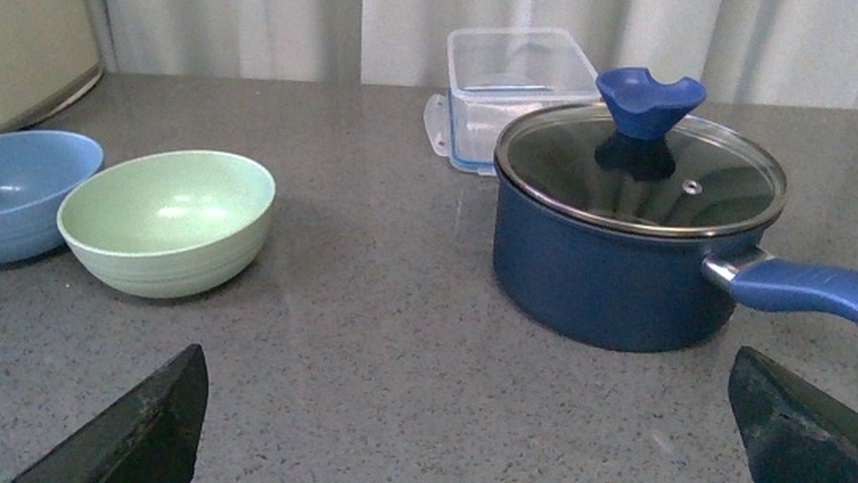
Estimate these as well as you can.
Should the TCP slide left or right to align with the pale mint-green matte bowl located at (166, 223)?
Easy: left.
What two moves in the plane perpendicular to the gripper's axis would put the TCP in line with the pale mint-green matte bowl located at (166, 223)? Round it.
Go 7 in left and 7 in down.
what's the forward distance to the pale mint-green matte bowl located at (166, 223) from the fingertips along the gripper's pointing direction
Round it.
13 in ahead.
